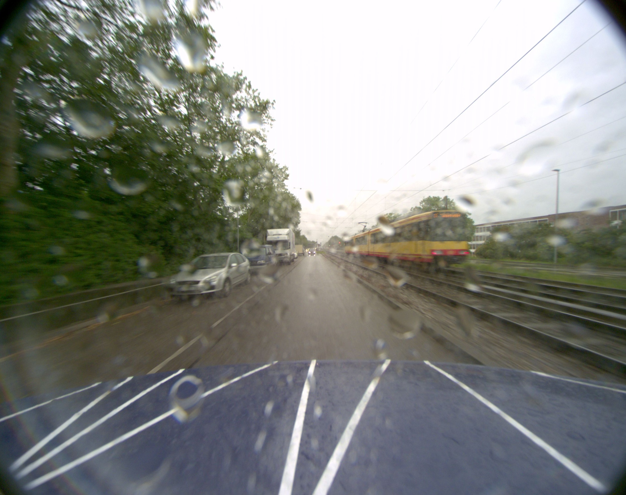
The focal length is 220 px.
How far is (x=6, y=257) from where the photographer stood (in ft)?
19.9

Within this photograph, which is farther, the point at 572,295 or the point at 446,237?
the point at 446,237

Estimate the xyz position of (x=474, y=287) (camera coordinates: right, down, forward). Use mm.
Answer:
(6678, 1550, 9166)

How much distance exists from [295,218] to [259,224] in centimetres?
2476

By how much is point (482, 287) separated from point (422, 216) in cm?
513

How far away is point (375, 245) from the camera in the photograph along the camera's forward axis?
22594 millimetres

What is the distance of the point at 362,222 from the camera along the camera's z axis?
3332 centimetres

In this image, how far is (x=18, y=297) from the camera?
6.04 m

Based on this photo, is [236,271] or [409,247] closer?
[236,271]

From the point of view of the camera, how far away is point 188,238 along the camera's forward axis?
15.0 m

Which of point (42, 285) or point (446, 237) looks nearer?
point (42, 285)

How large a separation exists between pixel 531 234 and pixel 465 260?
130 ft

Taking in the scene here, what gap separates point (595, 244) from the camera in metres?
21.0

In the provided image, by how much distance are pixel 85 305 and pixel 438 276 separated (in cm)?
1540

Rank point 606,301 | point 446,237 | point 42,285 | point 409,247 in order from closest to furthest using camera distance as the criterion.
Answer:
point 606,301, point 42,285, point 446,237, point 409,247

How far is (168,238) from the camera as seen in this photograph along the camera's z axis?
12773 millimetres

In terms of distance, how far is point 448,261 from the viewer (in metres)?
11.2

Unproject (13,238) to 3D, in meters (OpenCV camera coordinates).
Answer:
(-8.39, -0.31, 6.13)

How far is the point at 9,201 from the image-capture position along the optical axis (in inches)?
248

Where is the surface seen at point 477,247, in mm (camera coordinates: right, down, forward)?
(7986, -138, 10749)

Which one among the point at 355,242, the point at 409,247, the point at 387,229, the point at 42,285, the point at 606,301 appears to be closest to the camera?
the point at 606,301

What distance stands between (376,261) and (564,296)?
56.1ft

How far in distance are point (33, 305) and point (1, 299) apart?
2.06ft
